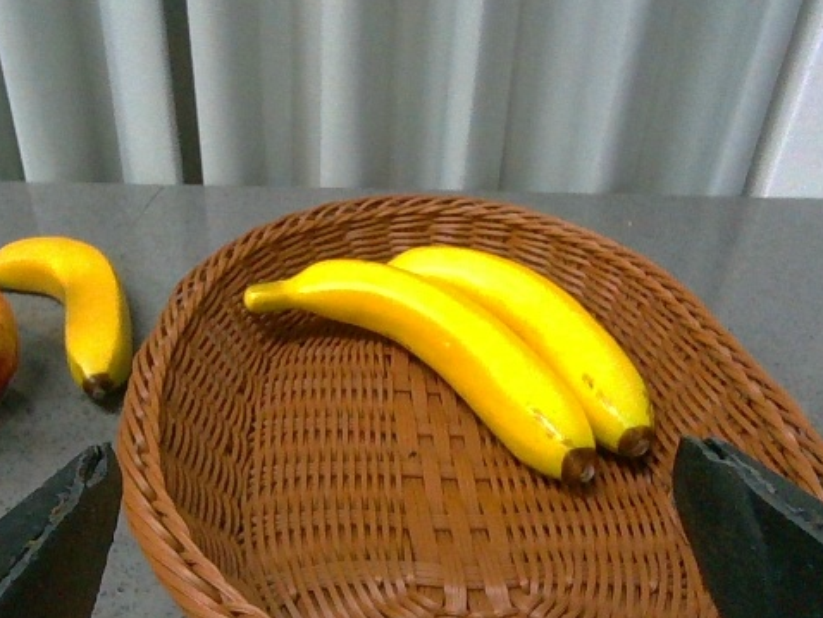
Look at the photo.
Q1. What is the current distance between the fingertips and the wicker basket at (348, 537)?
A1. 18.2 centimetres

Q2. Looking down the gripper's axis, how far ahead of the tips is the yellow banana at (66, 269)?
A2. 30.1 centimetres

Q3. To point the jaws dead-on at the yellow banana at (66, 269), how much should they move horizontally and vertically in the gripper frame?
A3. 16.7 centimetres left, then 12.4 centimetres down

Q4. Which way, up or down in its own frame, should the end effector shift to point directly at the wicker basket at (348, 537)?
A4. down

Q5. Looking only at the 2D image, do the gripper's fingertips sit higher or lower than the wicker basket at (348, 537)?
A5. higher

